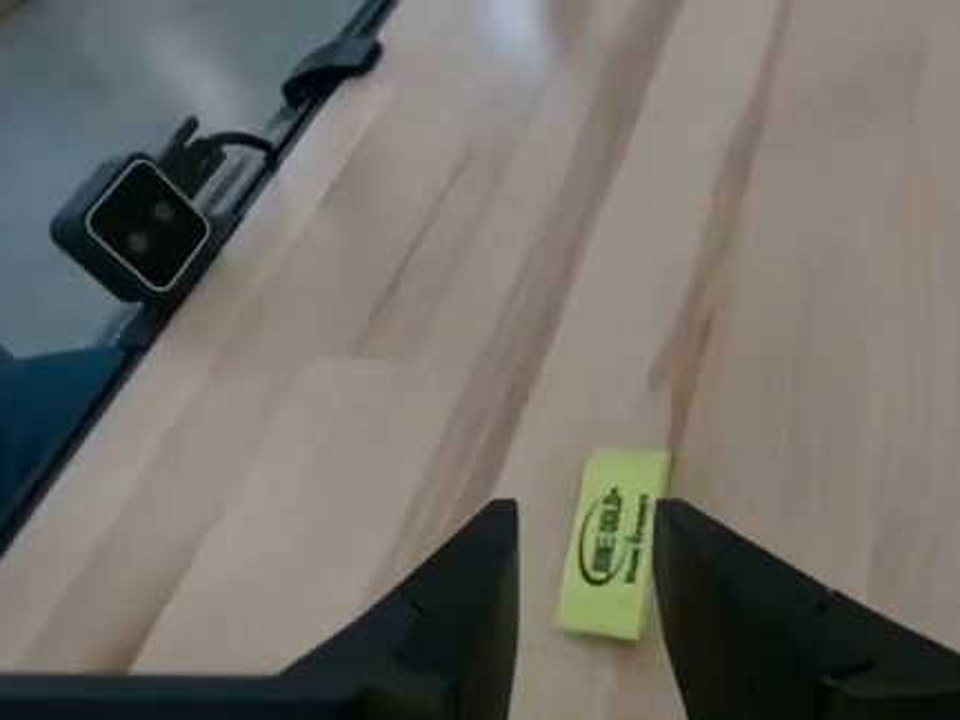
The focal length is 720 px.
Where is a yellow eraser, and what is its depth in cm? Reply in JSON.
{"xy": [607, 578], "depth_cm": 16.8}
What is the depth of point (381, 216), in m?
0.296
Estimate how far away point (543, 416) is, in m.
0.206
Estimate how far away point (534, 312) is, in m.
0.231
